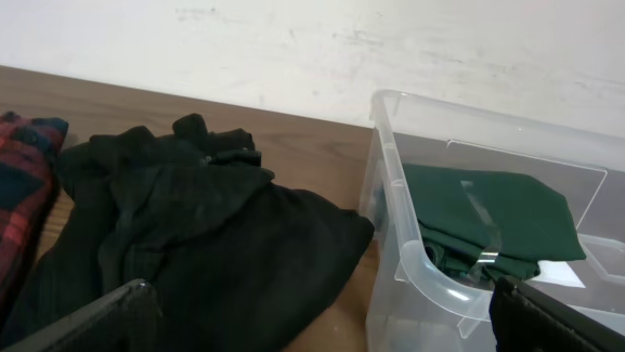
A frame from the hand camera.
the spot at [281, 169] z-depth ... 46.4 cm.
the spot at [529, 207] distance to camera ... 34.1 cm.
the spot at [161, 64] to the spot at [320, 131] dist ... 28.0 cm.
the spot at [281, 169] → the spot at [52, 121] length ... 26.3 cm.
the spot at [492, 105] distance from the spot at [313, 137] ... 31.6 cm.
